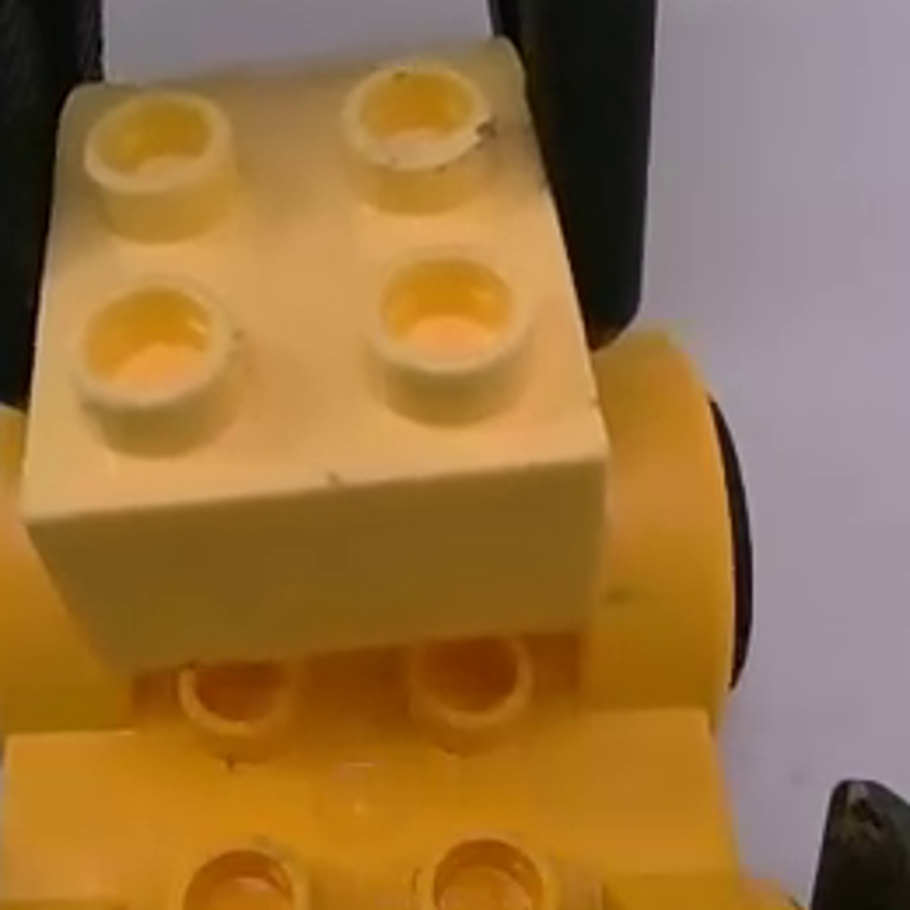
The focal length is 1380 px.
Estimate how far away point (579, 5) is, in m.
0.08
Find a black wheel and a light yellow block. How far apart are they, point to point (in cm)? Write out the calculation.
Black wheel: pixel (729, 467), depth ≈ 10.7 cm
Light yellow block: pixel (316, 425), depth ≈ 7.8 cm
Offset across the image ≈ 3.2 cm
Depth offset = 10.7 - 7.8 = 2.9 cm
Distance = √(offset across the image² + depth offset²) = √(3.2² + 2.9²) = 4.3 cm
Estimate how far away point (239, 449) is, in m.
0.08
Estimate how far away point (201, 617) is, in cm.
8.4
